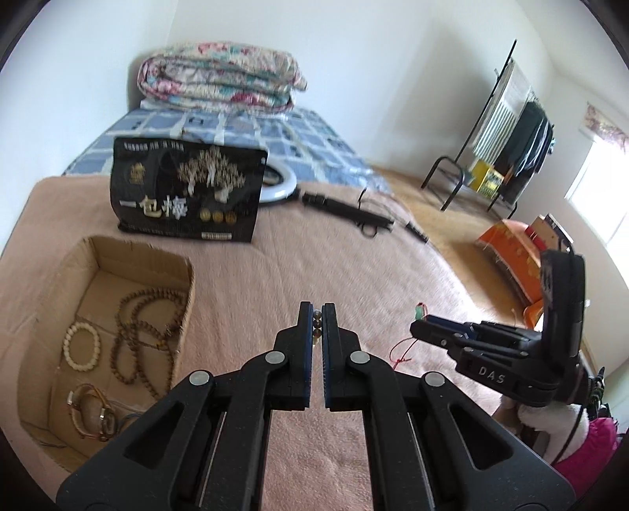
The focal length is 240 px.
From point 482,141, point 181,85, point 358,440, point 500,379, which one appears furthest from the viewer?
point 482,141

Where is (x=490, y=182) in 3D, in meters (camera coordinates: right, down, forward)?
(1.660, -0.617, 1.798)

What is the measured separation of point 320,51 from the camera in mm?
1141

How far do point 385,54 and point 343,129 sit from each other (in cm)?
67.5

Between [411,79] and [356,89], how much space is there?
0.478 metres

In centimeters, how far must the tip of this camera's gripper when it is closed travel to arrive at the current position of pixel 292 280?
22.3

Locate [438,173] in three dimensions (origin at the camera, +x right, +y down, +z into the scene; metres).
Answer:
(1.209, -0.726, 2.079)

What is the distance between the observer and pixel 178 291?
0.261m

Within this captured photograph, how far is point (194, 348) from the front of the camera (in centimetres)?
23.2

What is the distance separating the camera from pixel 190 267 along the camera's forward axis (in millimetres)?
238

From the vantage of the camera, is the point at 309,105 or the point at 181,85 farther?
the point at 309,105

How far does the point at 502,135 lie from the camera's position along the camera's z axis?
1.465 m

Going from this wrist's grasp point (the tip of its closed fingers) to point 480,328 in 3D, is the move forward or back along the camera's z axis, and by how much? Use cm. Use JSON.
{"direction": "forward", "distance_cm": 5.8}

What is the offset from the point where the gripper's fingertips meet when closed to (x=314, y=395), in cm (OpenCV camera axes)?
(0.0, 13.1, 10.8)

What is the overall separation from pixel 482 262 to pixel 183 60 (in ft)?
6.665

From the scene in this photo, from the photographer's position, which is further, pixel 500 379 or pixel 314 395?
pixel 314 395

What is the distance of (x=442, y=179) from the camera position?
2127mm

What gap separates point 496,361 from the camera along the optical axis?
110 millimetres

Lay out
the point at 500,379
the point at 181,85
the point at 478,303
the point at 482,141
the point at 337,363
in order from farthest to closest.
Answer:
1. the point at 482,141
2. the point at 478,303
3. the point at 181,85
4. the point at 500,379
5. the point at 337,363

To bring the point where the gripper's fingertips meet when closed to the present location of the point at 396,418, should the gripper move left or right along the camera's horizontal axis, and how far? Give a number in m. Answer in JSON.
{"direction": "right", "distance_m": 0.023}

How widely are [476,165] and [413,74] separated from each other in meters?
0.996

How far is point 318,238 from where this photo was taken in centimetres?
44.1

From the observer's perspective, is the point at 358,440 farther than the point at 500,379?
Yes

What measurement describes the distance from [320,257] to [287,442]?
28.8cm

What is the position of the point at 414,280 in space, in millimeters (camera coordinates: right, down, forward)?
(194, 63, 444)

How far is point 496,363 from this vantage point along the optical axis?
0.357ft

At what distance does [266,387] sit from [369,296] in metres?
0.326
